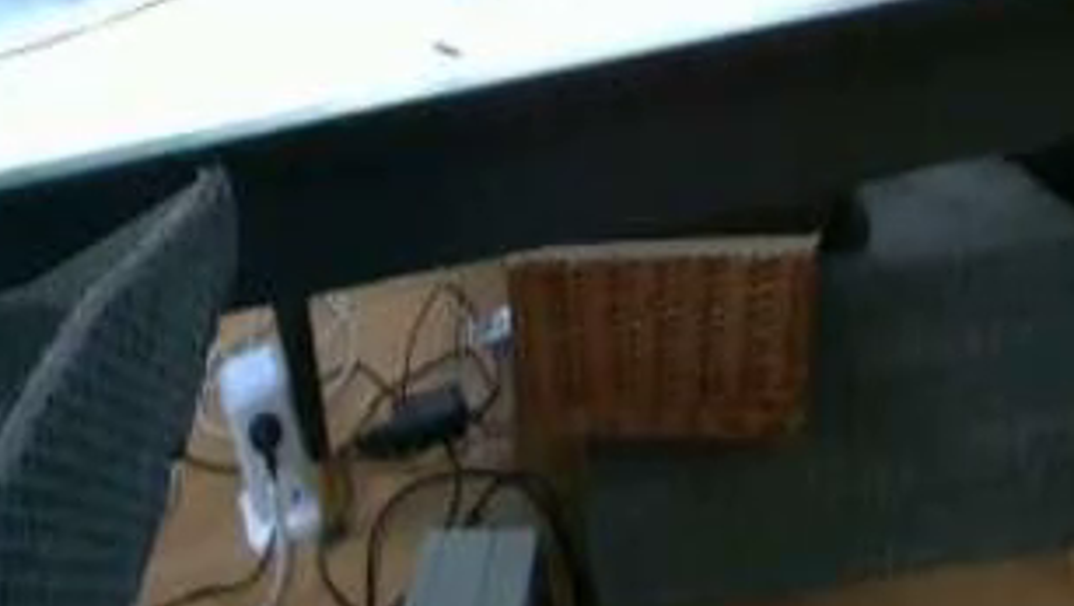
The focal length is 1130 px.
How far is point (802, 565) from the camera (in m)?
1.142
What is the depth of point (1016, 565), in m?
1.145
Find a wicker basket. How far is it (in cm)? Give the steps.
Pixel: (648, 338)
Opposite edges: (516, 339), (813, 339)
Size in the image = 813 − 516 = 297 px
True size ≈ 29.0 cm
Depth = focal length × true size ÷ size in the image = 1130 × 29.0 ÷ 297 = 110.3 cm
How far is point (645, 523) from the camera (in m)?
1.115
